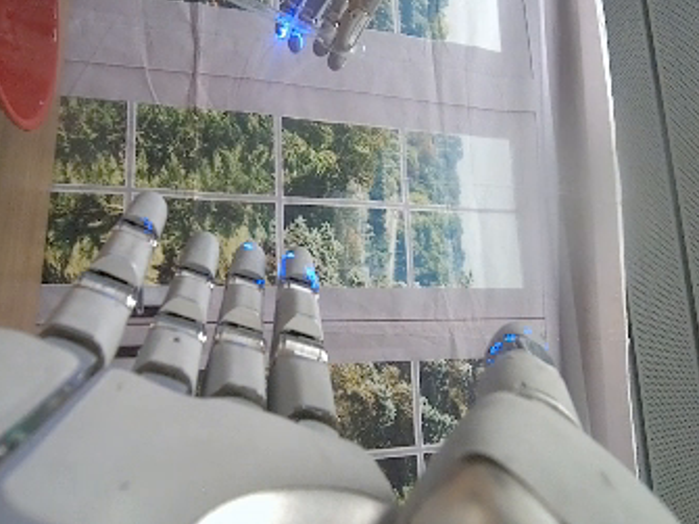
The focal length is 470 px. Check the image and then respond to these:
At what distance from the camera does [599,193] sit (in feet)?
2.683

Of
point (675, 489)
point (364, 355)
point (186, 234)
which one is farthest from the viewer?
point (675, 489)

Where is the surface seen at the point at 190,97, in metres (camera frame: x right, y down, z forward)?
(-0.220, -0.208, 0.637)

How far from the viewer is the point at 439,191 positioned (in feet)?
2.432

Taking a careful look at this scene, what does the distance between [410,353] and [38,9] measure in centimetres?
54.9

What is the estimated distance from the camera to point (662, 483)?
1358mm

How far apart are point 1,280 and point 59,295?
127 millimetres

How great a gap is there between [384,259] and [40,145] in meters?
0.454

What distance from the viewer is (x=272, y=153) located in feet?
2.167

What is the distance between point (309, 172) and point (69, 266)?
33.3 centimetres

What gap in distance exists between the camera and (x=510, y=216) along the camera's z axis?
2.550 feet

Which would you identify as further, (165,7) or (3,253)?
(165,7)

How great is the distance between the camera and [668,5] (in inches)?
59.40

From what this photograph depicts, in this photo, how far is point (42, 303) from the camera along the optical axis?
1.706 feet

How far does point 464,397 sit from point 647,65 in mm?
1338

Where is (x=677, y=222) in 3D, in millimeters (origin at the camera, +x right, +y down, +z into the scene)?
(920, -99, 1408)

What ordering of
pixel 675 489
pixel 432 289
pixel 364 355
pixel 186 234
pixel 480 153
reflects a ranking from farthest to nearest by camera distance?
pixel 675 489 → pixel 480 153 → pixel 432 289 → pixel 364 355 → pixel 186 234

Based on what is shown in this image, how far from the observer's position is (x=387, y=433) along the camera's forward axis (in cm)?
64.2

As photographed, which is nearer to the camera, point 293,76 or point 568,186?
point 293,76

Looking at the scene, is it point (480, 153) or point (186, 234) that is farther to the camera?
point (480, 153)

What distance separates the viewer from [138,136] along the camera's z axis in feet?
1.978

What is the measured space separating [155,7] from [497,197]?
22.44 inches

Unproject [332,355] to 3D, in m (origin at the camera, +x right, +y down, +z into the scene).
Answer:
(-0.025, 0.120, 0.635)
